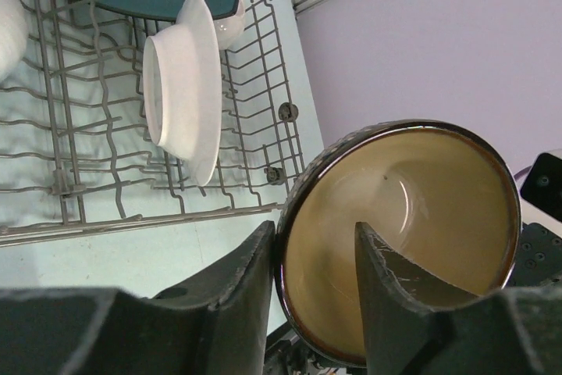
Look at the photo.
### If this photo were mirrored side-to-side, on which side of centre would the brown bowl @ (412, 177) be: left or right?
Left.

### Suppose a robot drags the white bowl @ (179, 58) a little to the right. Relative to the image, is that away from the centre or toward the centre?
Toward the centre.

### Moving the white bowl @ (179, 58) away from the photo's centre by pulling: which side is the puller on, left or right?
Left.

